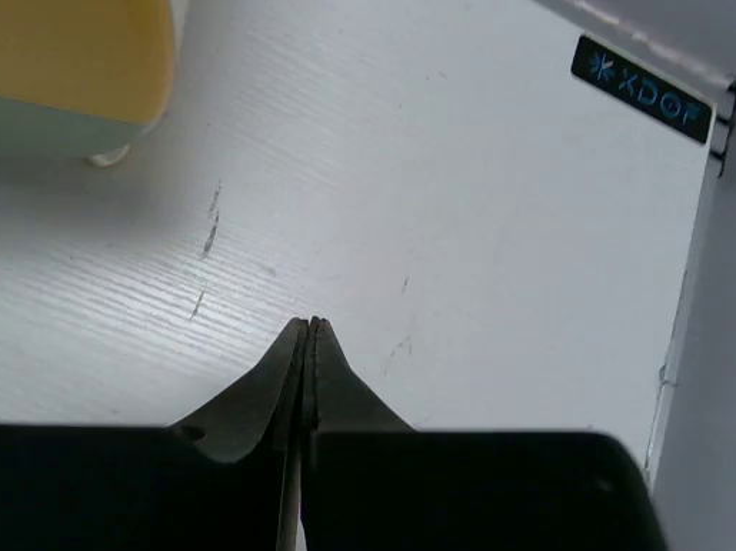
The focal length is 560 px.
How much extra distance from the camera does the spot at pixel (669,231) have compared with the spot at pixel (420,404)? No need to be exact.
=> 7 cm
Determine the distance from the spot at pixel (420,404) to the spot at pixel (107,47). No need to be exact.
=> 22 cm
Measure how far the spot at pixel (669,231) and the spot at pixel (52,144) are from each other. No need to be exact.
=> 35 cm
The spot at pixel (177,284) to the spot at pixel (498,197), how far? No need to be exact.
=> 19 cm
